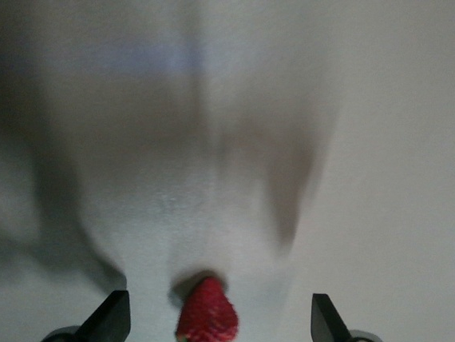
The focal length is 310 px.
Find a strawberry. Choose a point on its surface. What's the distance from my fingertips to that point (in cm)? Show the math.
Where the fingertips would meet: pixel (221, 312), depth ≈ 16.4 cm
Strawberry: pixel (207, 331), depth ≈ 14.4 cm
Ahead = object depth - fingertip depth = 14.4 - 16.4 = -2.0 cm
Right of the fingertips ≈ -0.5 cm
Down from the fingertips ≈ 0.1 cm
Straight-line distance = sqrt(ahead^2 + right^2 + down^2) = sqrt((-2.0)^2 + (-0.5)^2 + 0.1^2) = 2.1 cm
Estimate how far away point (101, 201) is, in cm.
12.0
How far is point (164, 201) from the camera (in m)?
0.128
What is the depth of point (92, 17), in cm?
8.8
